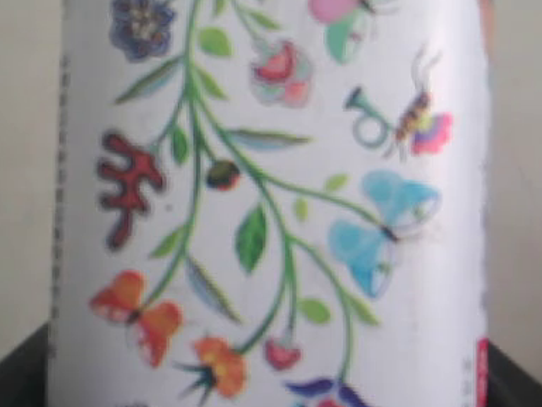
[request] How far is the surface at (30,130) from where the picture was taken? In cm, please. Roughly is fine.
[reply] Looking through the camera, the surface at (30,130) is about 24 centimetres away.
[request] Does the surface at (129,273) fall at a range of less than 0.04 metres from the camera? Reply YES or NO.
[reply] NO
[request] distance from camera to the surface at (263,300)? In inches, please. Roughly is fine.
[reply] The distance from the camera to the surface at (263,300) is 3 inches.
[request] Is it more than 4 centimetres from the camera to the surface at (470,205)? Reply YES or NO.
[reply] YES
